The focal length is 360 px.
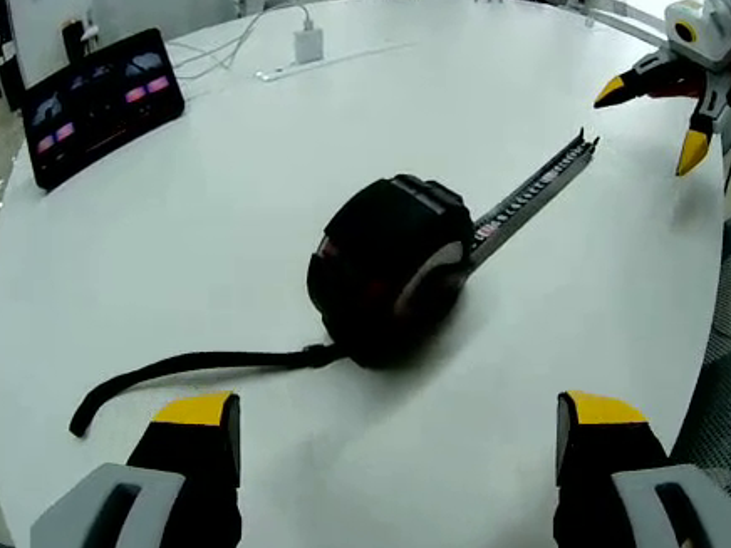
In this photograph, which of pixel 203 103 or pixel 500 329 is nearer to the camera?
pixel 500 329

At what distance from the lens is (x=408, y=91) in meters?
0.405

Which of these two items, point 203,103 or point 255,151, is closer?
point 255,151

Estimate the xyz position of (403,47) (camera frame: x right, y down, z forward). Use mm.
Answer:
(57, -399, 533)

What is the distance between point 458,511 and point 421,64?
0.556 meters

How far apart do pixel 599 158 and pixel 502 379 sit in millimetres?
295

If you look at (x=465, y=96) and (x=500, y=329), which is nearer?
(x=500, y=329)

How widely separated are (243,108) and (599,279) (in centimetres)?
41.9

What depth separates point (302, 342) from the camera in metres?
0.197

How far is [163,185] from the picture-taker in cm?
29.3

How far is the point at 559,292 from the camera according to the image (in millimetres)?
211

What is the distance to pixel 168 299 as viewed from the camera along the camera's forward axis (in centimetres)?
21.4

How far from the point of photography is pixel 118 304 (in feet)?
0.692

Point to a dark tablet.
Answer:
(98, 104)

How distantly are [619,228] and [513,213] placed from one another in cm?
10.7

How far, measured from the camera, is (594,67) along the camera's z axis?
21.75 inches

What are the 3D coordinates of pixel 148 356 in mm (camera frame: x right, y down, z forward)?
(-137, 54, 188)

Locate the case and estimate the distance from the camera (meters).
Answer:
(388, 267), 0.136 meters

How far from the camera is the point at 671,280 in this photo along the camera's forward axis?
0.208m
